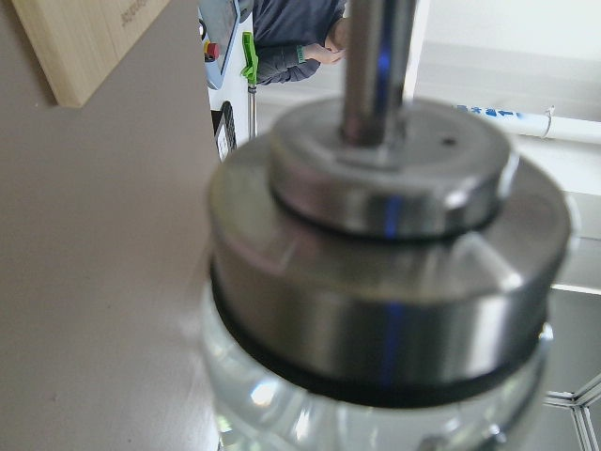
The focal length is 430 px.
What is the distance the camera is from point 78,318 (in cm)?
37.0

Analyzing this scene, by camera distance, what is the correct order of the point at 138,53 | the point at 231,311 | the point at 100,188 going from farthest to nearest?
the point at 138,53 > the point at 100,188 > the point at 231,311

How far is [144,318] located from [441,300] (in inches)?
14.70

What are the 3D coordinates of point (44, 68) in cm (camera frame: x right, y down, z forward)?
(-16.8, -10.2, 28.4)

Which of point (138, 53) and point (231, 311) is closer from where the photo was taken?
point (231, 311)

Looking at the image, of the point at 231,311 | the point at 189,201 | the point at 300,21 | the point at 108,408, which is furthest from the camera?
the point at 300,21

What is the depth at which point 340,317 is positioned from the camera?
0.820ft

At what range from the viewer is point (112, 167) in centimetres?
39.1

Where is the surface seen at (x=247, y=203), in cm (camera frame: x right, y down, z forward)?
(-4.0, -1.6, 32.4)

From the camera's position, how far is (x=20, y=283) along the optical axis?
29.2cm

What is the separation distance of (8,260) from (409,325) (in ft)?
0.84

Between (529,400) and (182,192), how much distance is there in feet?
1.53

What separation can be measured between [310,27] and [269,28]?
0.472ft

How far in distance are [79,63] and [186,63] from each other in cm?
24.8

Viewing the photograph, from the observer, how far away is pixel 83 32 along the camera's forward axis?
296mm

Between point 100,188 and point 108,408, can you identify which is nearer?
point 100,188

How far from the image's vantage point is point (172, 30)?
1.568ft

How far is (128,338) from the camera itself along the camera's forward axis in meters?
0.47

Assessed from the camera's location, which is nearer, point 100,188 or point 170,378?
point 100,188

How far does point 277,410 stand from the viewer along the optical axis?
271 millimetres

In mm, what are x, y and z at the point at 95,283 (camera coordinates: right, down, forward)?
(-185, 53, 388)

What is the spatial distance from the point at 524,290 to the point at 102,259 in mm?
349

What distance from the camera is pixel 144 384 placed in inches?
21.04
